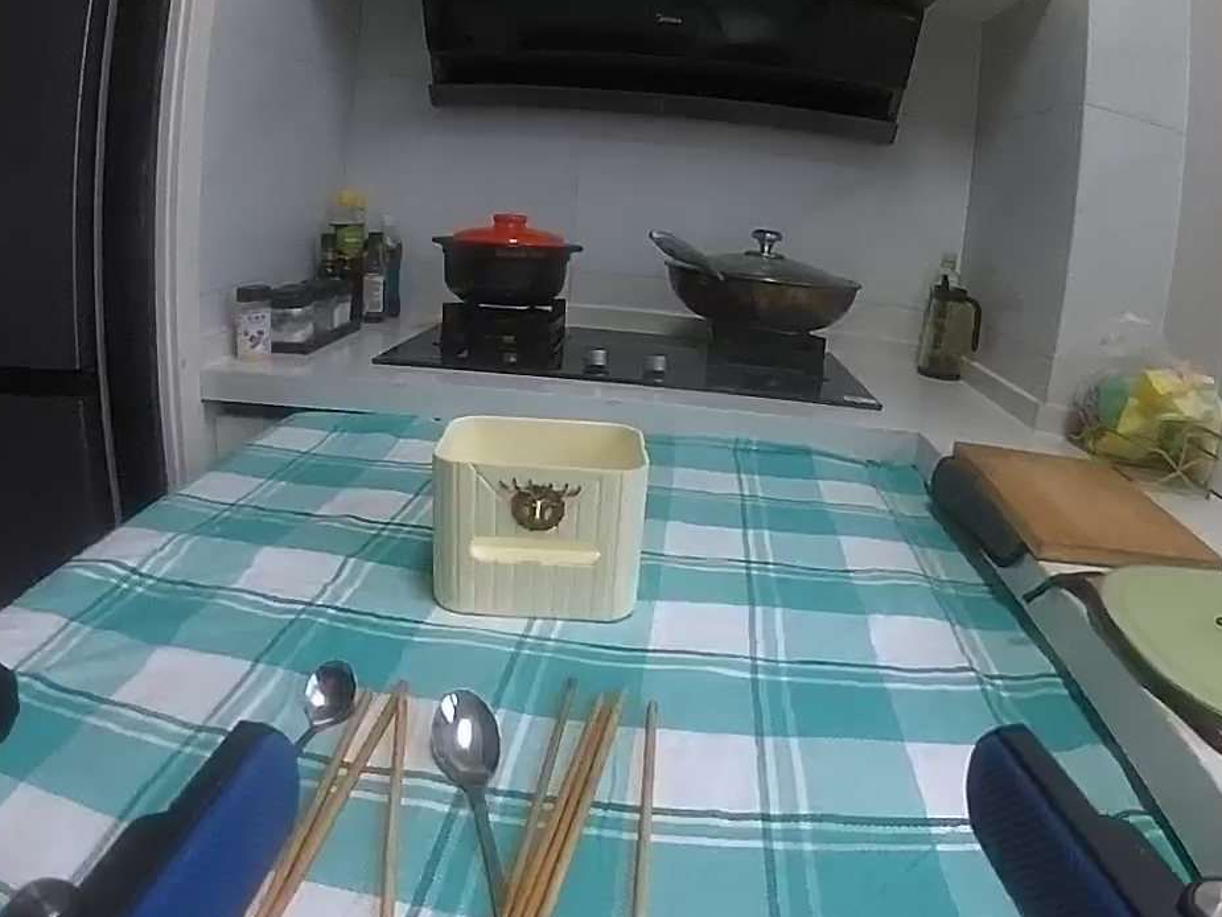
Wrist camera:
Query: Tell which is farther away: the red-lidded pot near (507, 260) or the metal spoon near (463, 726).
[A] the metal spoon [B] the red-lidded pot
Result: B
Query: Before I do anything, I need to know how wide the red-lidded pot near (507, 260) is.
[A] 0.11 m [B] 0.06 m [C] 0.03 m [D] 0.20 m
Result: D
